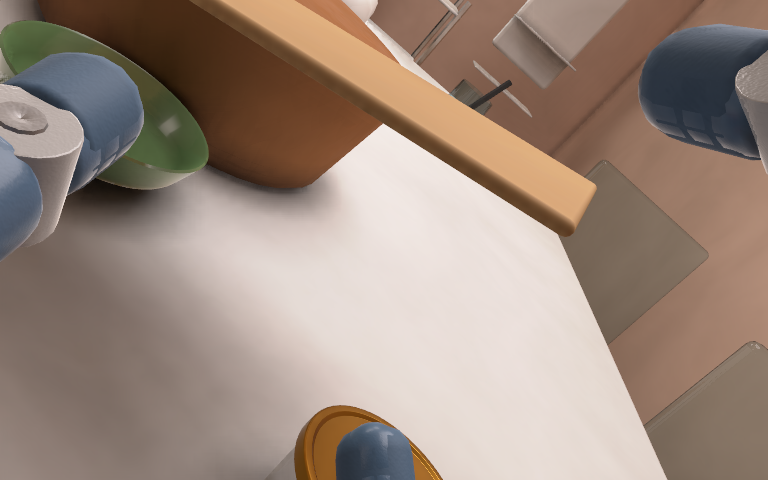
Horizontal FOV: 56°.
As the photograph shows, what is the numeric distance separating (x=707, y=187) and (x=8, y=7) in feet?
7.899

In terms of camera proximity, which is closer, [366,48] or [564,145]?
[366,48]

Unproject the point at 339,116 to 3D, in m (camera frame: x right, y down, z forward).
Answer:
(-0.043, -0.119, 0.693)

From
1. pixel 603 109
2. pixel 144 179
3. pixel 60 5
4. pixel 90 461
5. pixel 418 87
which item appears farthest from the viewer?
pixel 603 109

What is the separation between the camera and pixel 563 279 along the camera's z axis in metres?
1.427

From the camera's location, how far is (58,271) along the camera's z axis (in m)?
0.440

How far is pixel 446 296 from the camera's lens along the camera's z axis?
2.906ft

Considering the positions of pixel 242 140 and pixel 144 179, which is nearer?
pixel 144 179

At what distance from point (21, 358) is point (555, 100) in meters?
3.936

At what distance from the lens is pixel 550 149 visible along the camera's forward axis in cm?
414.8

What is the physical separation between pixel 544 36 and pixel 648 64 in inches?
136.00

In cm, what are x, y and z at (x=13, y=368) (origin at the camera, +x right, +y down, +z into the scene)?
(-18.7, 6.5, 36.5)

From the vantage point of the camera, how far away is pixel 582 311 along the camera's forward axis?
1.334m

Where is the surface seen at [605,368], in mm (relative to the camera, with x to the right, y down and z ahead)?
(353, 205, 1149)

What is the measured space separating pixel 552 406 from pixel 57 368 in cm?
61.6

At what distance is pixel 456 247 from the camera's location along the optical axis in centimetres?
107.4

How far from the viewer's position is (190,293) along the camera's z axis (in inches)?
20.41

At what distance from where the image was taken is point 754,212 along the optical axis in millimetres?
2231

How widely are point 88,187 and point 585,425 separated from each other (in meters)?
0.644

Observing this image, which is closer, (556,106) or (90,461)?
(90,461)

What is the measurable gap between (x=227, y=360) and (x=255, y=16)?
9.76 inches

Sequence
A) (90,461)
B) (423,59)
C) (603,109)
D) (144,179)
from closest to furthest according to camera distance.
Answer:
(90,461)
(144,179)
(423,59)
(603,109)

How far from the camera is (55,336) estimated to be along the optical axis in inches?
15.74
